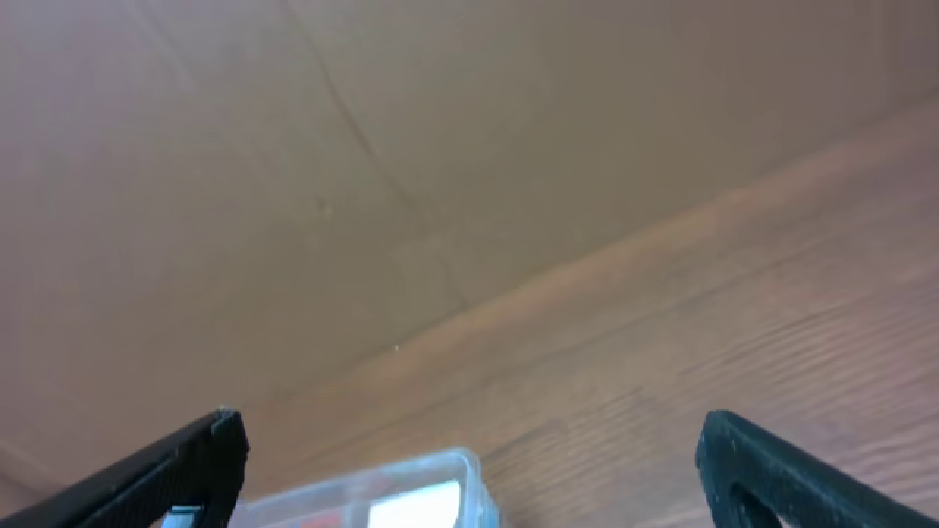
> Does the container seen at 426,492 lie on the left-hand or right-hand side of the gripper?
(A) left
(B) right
A
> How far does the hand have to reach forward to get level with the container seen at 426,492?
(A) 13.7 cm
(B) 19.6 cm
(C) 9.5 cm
B
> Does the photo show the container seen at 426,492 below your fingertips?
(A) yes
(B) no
A
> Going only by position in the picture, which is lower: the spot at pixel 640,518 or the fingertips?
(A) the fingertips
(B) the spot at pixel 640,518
B
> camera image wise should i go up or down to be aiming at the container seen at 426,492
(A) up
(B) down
B
